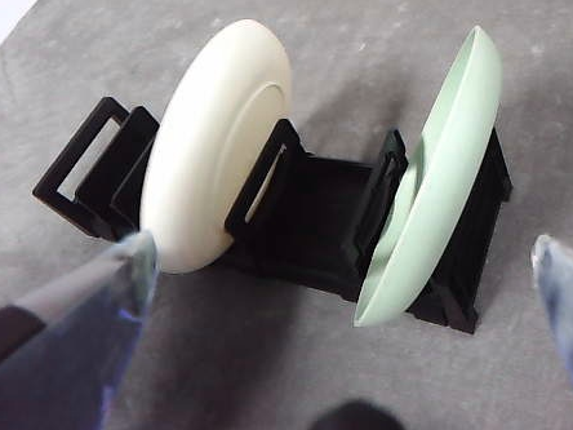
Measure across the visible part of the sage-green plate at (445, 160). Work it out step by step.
Actual span ≈ 16.2 cm
Edge pixels: (379, 323), (493, 45)
Span in the image = sqrt((493 - 379)^2 + (323 - 45)^2) = 300 px
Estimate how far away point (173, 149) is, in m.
0.340
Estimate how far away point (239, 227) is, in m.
0.436
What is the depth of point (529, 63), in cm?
51.8
